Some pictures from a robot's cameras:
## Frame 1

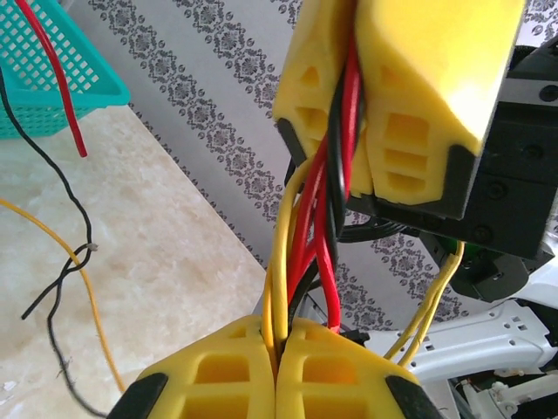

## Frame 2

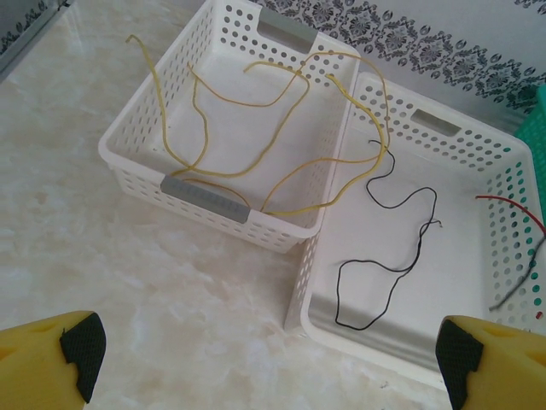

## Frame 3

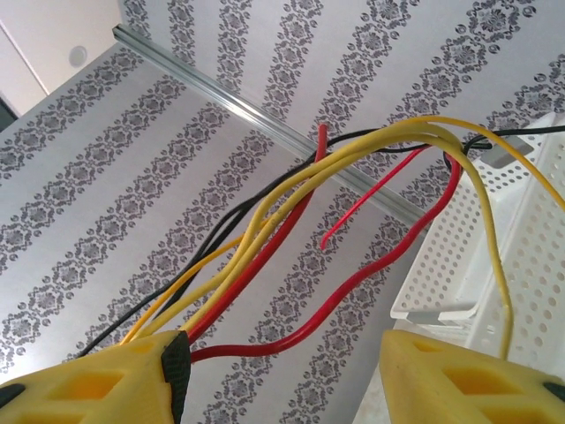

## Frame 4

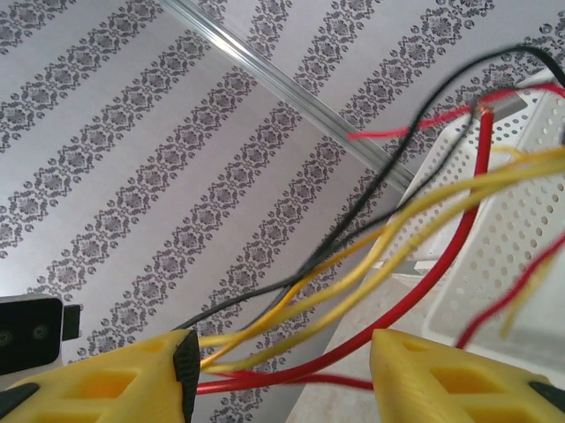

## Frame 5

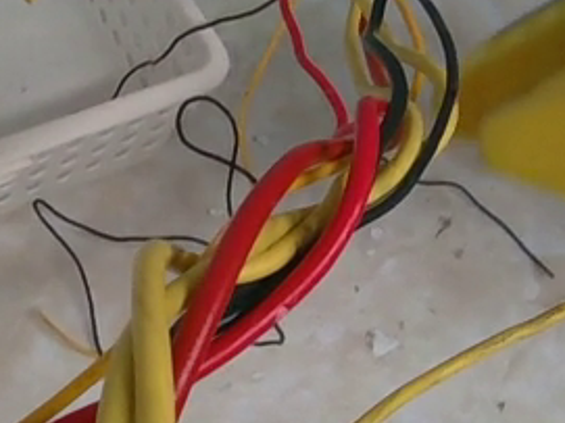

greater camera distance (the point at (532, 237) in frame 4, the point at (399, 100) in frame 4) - the point at (399, 100) in frame 4
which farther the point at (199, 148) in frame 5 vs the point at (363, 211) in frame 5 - the point at (199, 148) in frame 5
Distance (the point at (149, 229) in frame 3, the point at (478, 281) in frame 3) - 629 millimeters
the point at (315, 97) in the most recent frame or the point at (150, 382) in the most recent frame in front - the point at (150, 382) in the most recent frame
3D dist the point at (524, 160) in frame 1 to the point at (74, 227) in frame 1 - 396 millimeters
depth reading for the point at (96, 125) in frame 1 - 510 millimeters
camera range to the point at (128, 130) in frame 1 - 569 millimeters
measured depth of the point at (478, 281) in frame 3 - 521 millimeters
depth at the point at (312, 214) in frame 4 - 792 millimeters
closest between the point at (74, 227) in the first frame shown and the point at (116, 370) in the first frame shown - the point at (116, 370) in the first frame shown
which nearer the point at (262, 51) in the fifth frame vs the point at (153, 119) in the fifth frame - the point at (153, 119) in the fifth frame
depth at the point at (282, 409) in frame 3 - 673 millimeters
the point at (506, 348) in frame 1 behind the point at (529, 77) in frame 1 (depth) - 224 millimeters
